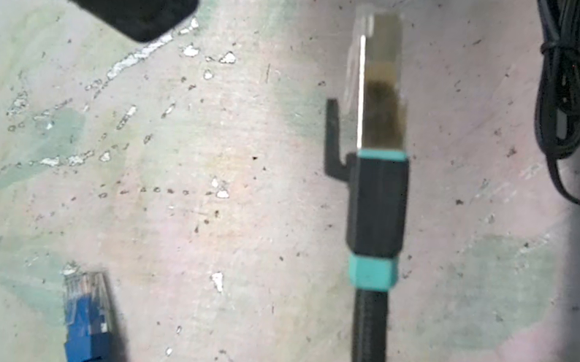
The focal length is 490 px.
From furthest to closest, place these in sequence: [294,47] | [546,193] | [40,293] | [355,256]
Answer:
[40,293] → [294,47] → [546,193] → [355,256]

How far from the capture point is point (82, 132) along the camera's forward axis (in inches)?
8.30

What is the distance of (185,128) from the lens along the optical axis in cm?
19.5

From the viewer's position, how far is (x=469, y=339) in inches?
6.28

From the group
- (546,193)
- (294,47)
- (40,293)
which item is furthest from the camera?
(40,293)

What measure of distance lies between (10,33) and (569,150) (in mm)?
223

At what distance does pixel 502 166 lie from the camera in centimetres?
15.6

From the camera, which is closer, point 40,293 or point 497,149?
point 497,149

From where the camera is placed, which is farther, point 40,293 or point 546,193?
point 40,293

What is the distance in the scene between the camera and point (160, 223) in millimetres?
199

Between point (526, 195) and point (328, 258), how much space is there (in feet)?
0.23

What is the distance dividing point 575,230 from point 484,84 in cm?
5.3

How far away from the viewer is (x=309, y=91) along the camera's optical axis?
0.18 m

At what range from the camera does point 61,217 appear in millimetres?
214

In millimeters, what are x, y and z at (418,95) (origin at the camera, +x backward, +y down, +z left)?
(-165, -28, -46)

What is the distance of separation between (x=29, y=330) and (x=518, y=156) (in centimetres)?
19.9

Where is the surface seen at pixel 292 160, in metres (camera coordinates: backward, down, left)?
(-0.181, -0.007, -0.003)

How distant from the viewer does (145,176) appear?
201 mm

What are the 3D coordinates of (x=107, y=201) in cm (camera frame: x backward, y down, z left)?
(-20.7, 0.7, 6.9)

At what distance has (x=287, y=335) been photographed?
0.18m

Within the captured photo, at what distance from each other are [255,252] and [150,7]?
0.10 m

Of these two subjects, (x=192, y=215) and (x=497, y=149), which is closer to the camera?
(x=497, y=149)
